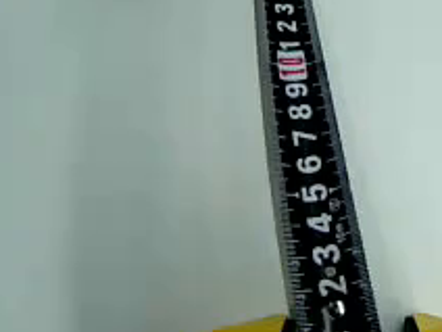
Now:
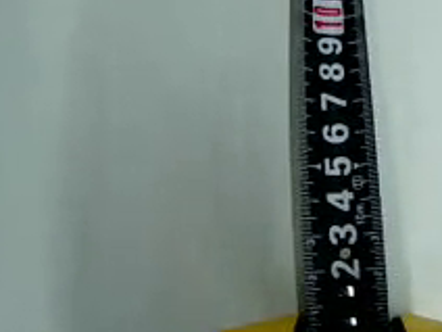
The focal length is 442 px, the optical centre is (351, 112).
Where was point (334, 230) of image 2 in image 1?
[317, 251]
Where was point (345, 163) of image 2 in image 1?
[320, 190]
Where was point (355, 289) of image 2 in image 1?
[344, 304]
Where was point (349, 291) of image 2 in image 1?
[338, 307]
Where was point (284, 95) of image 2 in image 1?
[259, 136]
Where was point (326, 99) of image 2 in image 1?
[297, 135]
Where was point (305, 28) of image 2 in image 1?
[272, 76]
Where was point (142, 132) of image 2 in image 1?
[133, 187]
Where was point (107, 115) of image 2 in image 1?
[99, 176]
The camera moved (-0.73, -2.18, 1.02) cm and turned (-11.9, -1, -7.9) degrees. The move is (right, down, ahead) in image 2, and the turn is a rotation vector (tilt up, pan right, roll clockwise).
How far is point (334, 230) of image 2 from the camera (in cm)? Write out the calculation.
In image 1: (317, 251)
Lens distortion: small
Corrected for the turn = (317, 251) rotated by (11.9, 1, 7.9) degrees = (314, 150)
Disparity in y = 150 - 230 = -80 px
Pixels from centre = 150 - 112 = 38 px
Depth = (focal length · move down - pixels from centre · move ahead) / disparity = (442 · (-2.18) - 38 · 1.02) / (-80) = (-963.56 - 38.76) / (-80) = -1002.32 / (-80) = 12.5 cm
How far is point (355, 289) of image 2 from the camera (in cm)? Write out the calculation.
In image 1: (344, 304)
Lens distortion: too large to triangulate
Depth ≈ 11.1 cm
